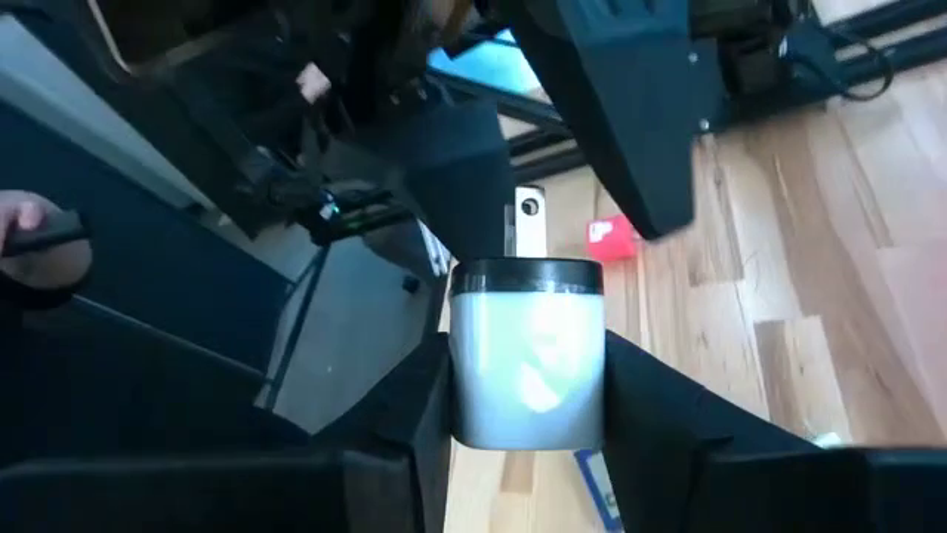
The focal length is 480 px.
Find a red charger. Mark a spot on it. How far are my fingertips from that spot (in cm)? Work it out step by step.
Where the fingertips would meet: pixel (528, 347), depth ≈ 10.9 cm
Red charger: pixel (613, 237), depth ≈ 44.9 cm
Forward = object depth - fingertip depth = 44.9 - 10.9 = 34.0 cm
Right of the fingertips ≈ 11.2 cm
Down from the fingertips ≈ -4.5 cm
Distance = sqrt(forward^2 + right^2 + down^2) = sqrt(34.0^2 + 11.2^2 + (-4.5)^2) = 36.1 cm
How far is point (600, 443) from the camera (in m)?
0.091
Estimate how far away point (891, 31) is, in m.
0.438
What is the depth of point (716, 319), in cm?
39.0
